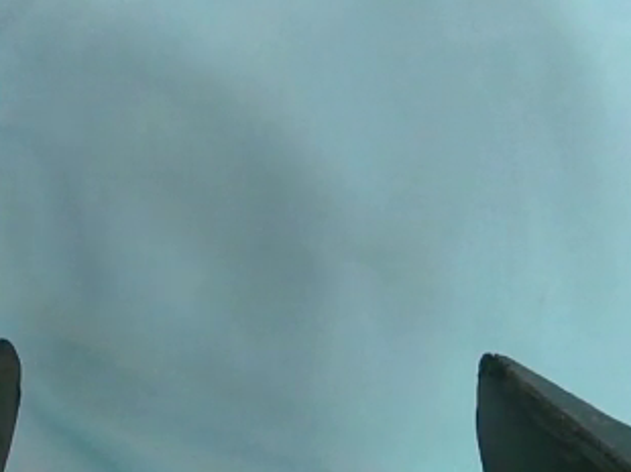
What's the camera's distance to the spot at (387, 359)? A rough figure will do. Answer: The depth is 10 in.
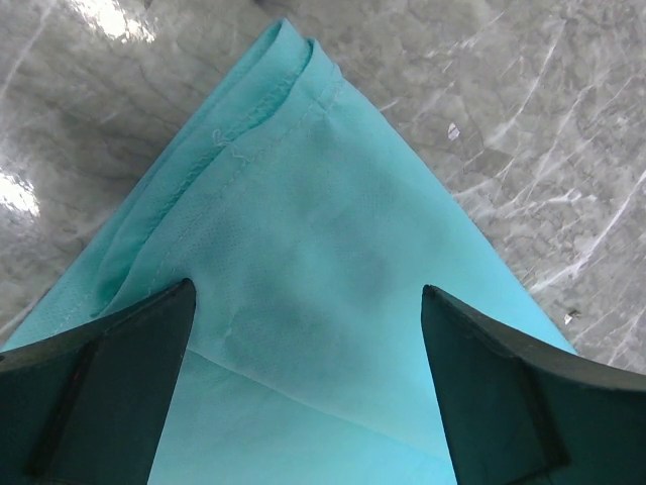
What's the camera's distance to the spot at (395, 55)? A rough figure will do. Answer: The depth is 6 in.
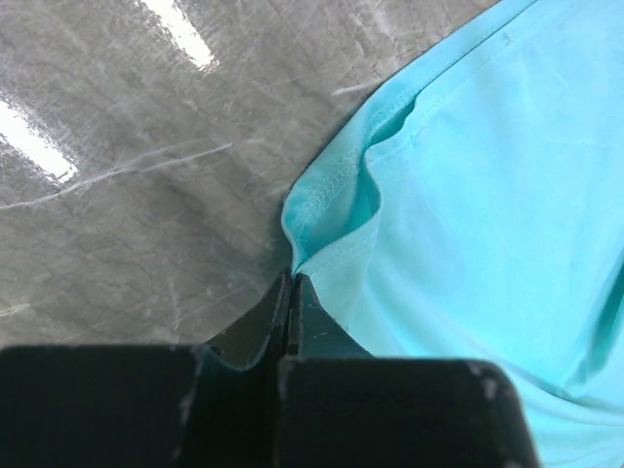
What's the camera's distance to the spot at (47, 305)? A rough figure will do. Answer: The depth is 6 in.
